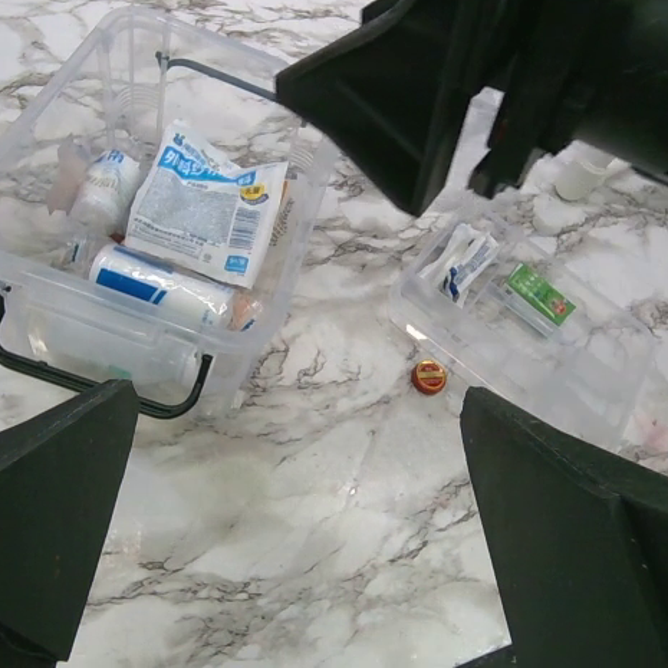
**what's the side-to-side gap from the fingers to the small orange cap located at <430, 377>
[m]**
Right 0.091 meters.

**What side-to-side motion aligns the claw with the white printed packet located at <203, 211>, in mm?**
Left 70 millimeters.

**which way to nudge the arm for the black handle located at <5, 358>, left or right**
Left.

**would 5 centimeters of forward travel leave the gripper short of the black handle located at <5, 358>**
Yes.

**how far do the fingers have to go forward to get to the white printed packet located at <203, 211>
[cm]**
About 22.1 centimeters.

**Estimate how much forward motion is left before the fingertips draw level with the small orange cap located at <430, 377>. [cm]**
About 16.2 centimeters.

